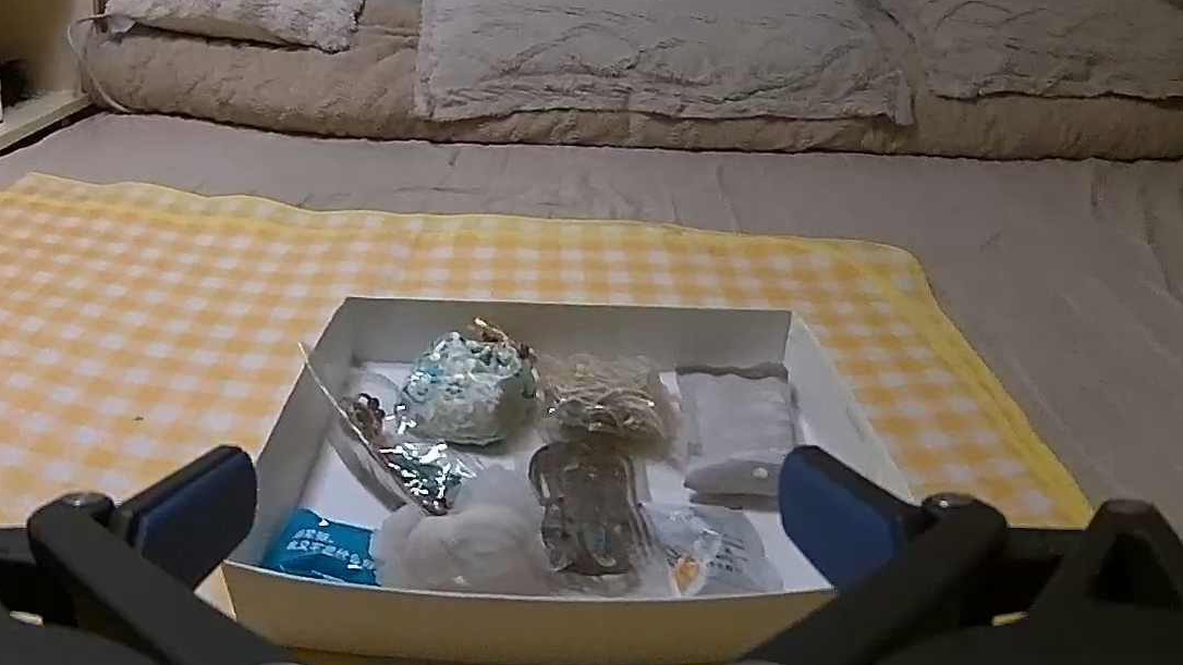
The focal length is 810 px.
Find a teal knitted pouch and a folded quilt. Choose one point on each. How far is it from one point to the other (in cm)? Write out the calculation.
Teal knitted pouch: at (471, 388), depth ≈ 47.3 cm
Folded quilt: at (659, 39), depth ≈ 110.2 cm
Offset across the image ≈ 43.8 cm
Depth offset = 110.2 − 47.3 = 62.9 cm
Straight-line distance = √(offset across the image² + depth offset²) = √(43.8² + 62.9²) = 76.6 cm
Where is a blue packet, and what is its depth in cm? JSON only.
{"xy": [320, 543], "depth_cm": 36.3}
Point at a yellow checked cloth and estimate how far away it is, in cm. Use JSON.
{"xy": [70, 322], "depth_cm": 57.5}
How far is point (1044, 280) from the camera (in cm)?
71.0
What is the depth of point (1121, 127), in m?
1.04
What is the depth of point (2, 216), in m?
0.72
